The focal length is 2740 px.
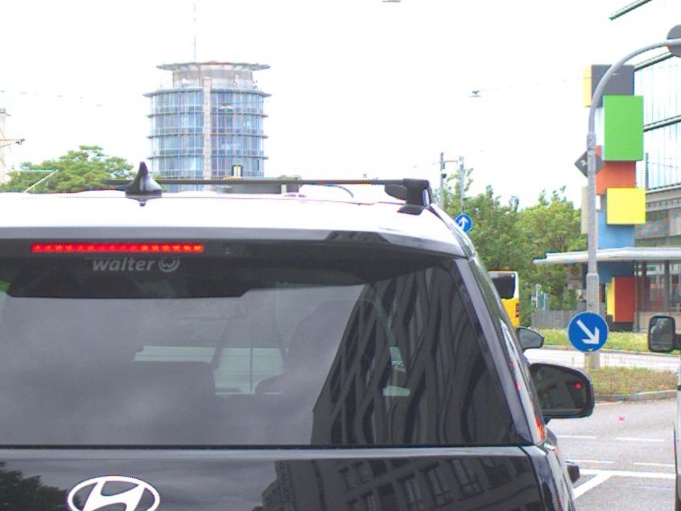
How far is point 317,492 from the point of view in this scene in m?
4.87

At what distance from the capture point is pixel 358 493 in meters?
4.86

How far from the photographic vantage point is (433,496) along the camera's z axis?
4857 millimetres

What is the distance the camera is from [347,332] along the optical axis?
5.05 m

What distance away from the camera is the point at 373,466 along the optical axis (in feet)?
16.1

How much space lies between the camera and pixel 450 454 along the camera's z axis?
4.96 metres

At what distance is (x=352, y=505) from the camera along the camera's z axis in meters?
4.86

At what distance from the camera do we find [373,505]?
15.9ft

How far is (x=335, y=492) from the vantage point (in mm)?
4836
